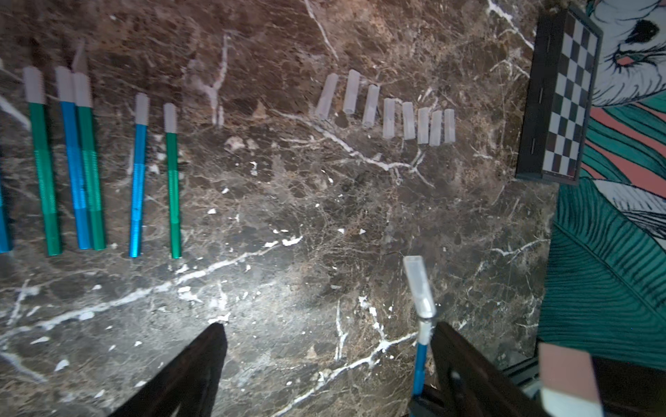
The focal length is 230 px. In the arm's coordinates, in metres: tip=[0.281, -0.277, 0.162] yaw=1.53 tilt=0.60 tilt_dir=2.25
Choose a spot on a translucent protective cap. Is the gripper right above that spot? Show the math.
Translucent protective cap: pixel (415, 267)
Going straight down, the gripper lands at: (257, 245)
Gap right in the image ≈ 0.082 m
Gap up in the image ≈ 0.004 m
Image right, in the arm's axes = (cos(yaw), sin(yaw)) = (cos(1.53), sin(1.53)) = (0.041, 0.999)
Image up, in the arm's axes = (-sin(yaw), cos(yaw)) = (-0.999, 0.041)
Move = gap right * image right + gap up * image up = 0.082 * (0.041, 0.999) + 0.004 * (-0.999, 0.041) = (-0.001, 0.082) m
Goal = tip + move = (0.281, -0.277) + (-0.001, 0.082) = (0.280, -0.195) m
Length of the move = sqrt((-0.001)^2 + 0.082^2) = 0.082 m
Lined up (within 0.02 m)? 0.082 >= 0.02, so no
